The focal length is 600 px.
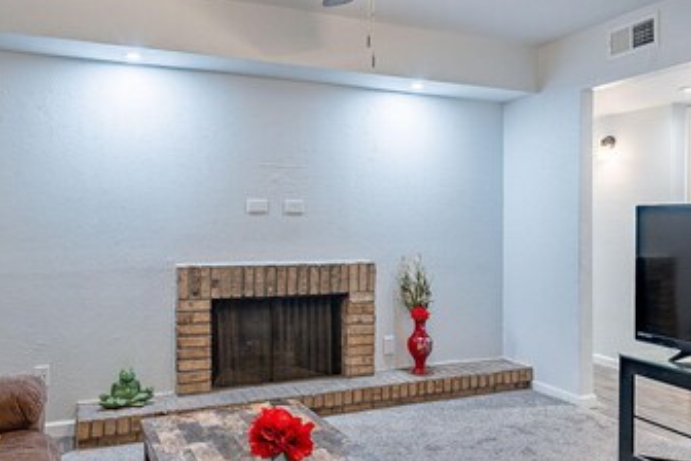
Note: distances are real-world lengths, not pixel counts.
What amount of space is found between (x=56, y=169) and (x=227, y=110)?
1122 mm

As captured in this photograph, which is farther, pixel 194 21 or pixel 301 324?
pixel 301 324

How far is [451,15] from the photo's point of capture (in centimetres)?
386

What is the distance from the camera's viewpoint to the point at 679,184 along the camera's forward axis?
4914 mm

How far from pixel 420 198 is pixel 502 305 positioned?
1147mm

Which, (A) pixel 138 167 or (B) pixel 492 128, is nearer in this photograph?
(A) pixel 138 167

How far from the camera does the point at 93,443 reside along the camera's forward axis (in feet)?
10.8

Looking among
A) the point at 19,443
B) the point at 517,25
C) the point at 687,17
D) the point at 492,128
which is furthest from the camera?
the point at 492,128

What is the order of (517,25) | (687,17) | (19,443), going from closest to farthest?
(19,443), (687,17), (517,25)

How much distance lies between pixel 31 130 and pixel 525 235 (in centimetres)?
353

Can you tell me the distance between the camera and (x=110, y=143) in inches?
142

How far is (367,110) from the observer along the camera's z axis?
173 inches

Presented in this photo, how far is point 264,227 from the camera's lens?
407 cm

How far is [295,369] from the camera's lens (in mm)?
4248

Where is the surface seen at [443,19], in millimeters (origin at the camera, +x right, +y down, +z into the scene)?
(639, -1399, 3933)

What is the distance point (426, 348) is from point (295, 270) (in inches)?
44.4

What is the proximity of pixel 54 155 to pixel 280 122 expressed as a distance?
145cm

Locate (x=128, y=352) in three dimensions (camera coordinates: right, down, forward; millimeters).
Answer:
(-1363, 761, 3697)

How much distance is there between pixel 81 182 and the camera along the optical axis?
11.7 feet

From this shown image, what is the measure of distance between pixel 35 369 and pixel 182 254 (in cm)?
108

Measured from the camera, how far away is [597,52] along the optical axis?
4.04 m

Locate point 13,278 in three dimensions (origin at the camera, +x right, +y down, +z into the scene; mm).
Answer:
(-1942, 278, 3412)
